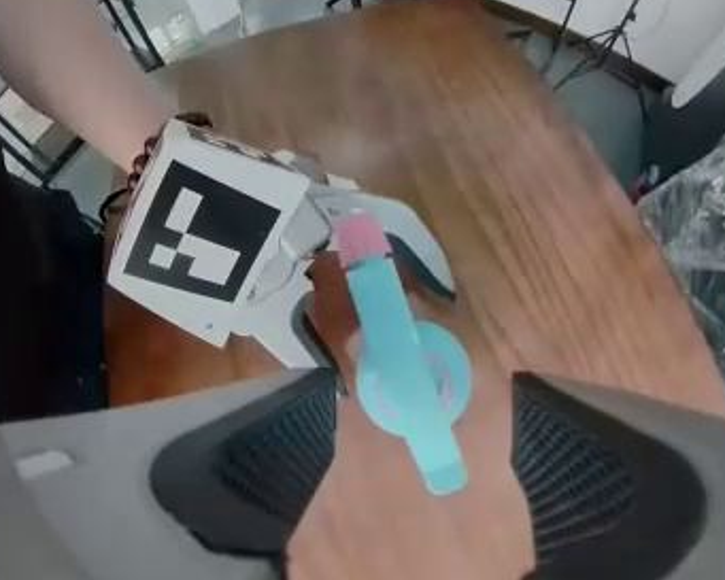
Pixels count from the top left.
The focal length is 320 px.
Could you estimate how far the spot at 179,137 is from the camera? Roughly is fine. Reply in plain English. From the lens, the spot at 179,137 is about 116 mm away.
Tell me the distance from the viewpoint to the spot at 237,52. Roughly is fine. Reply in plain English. Looking through the camera, the spot at 237,52 is about 393 mm away.
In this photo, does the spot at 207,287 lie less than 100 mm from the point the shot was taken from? No
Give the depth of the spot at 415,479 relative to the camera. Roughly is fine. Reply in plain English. The scene depth at the spot at 415,479 is 255 mm.
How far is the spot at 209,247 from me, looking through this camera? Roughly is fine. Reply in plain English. Along the camera's viewing axis, the spot at 209,247 is 136 mm out.
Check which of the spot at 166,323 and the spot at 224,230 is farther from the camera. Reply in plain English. Depth comparison of the spot at 166,323 and the spot at 224,230: the farther is the spot at 166,323.
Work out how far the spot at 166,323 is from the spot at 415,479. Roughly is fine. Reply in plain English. The vector from the spot at 166,323 to the spot at 415,479 has a length of 267 mm.
